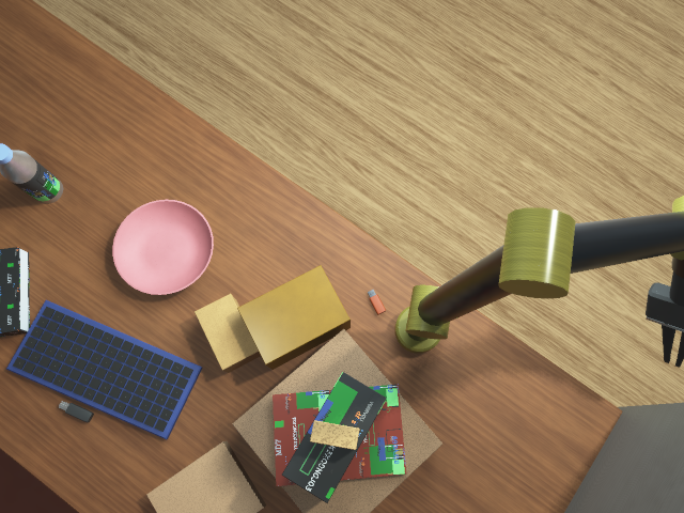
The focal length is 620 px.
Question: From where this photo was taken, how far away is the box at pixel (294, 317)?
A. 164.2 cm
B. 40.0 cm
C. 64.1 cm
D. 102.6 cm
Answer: D

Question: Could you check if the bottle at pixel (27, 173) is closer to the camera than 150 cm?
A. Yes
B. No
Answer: A

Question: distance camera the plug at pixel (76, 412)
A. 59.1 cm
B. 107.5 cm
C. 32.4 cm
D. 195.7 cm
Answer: B

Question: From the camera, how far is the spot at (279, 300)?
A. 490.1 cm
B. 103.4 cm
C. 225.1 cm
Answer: B

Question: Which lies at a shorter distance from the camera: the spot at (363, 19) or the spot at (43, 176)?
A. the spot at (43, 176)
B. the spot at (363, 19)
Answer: A

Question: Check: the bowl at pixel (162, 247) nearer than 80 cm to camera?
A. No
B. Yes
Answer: A

